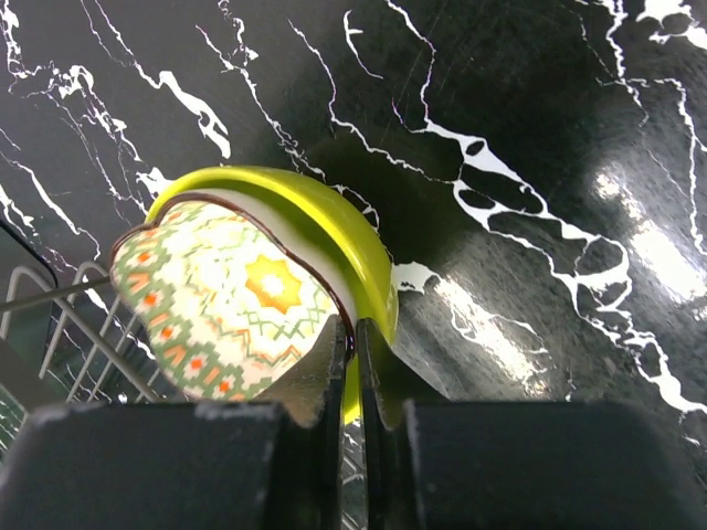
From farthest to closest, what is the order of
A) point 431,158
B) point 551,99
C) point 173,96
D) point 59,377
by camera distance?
1. point 59,377
2. point 173,96
3. point 431,158
4. point 551,99

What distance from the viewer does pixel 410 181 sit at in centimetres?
17.8

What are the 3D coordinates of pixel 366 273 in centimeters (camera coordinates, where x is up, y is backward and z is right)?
(-0.1, -14.0, 0.3)

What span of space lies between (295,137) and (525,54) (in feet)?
0.320

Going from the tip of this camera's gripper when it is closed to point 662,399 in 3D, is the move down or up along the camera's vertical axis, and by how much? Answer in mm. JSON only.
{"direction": "down", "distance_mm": 32}

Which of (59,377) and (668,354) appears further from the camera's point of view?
(59,377)

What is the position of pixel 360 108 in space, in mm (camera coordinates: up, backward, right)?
(65, -175, 1)

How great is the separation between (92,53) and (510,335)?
250mm

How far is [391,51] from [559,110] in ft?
0.211

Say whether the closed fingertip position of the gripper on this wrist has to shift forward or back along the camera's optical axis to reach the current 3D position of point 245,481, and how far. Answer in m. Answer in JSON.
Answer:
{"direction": "back", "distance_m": 0.108}

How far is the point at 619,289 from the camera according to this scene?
0.529 ft

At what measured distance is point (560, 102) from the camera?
14.5cm

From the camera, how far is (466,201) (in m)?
0.172

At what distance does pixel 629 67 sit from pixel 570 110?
0.020 metres

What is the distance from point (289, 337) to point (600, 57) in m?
0.151

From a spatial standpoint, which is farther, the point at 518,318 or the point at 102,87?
the point at 102,87

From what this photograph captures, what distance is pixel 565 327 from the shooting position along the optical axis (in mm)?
175

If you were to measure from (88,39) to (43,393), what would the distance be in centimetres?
17.8

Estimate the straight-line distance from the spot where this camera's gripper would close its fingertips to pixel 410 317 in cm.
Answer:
6.1

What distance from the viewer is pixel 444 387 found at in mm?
85

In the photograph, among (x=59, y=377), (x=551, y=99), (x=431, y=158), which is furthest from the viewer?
(x=59, y=377)

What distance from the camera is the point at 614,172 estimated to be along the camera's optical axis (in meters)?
0.147

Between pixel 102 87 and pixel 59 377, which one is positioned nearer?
pixel 102 87

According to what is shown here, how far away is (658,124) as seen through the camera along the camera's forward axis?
0.448ft

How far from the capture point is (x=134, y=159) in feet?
0.782

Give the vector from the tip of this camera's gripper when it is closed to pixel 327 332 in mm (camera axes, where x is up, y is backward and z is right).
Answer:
(1, 24, -7)

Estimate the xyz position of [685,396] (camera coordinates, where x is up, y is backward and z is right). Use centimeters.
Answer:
(-4.9, -16.6, 12.7)
